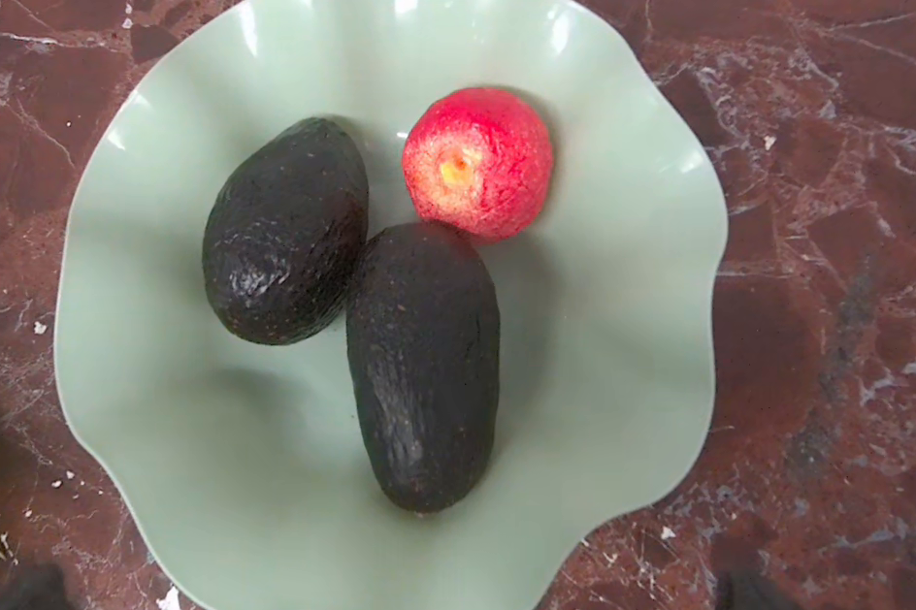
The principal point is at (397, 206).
Output the position of the apple relative to the camera: x, y, z in cm, axes x right, y down, z forward.
Answer: (3.5, -2.4, 23.5)
What would the coordinates of the avocado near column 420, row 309 be in the camera's reference frame (x right, y down, z forward), in cm?
Answer: (1.3, 2.7, 21.8)
